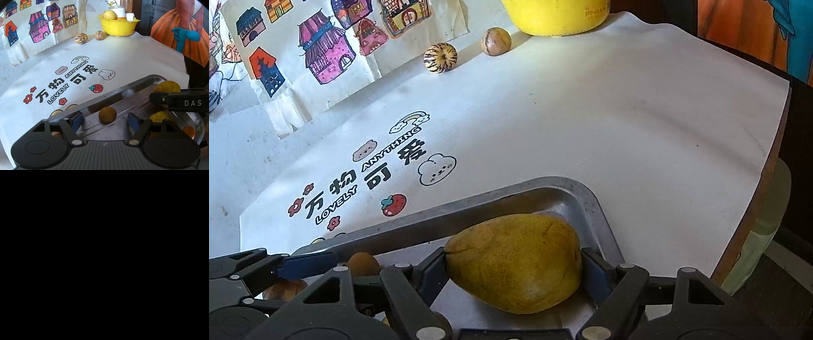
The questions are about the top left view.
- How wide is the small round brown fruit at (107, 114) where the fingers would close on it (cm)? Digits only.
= 3.1
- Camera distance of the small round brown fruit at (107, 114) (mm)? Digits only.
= 152
